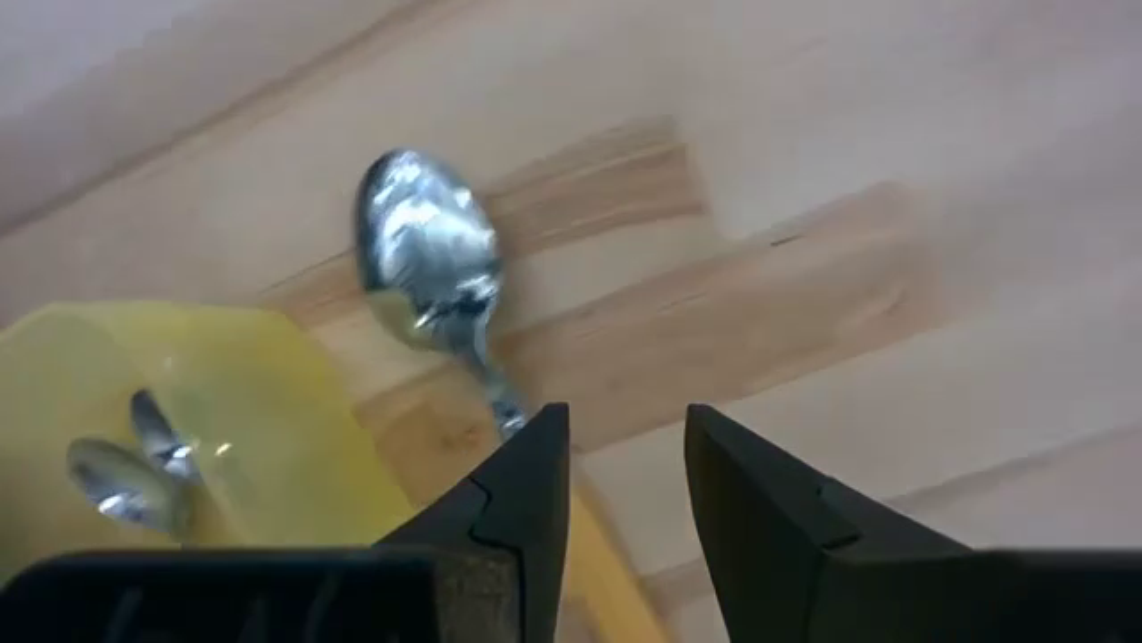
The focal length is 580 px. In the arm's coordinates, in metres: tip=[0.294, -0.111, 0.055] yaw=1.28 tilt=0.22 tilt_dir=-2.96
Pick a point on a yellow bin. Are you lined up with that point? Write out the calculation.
Yellow bin: at (198, 429)
Spot straight below the gripper: (633, 358)
Error right in the picture ~ -0.093 m
Error up in the picture ~ -0.005 m
Picture right, in the arm's axes = (cos(yaw), sin(yaw)) = (cos(1.28), sin(1.28)) = (0.287, 0.958)
Picture up, in the arm's axes = (-sin(yaw), cos(yaw)) = (-0.958, 0.287)
Move = error right * picture right + error up * picture up = -0.093 * (0.287, 0.958) + (-0.005) * (-0.958, 0.287) = (-0.022, -0.091) m
New position = tip + move = (0.294, -0.111) + (-0.022, -0.091) = (0.272, -0.202) m
Length of the move = sqrt((-0.022)**2 + (-0.091)**2) = 0.094 m
Lined up (within 0.02 m)? 0.094 >= 0.02, so no
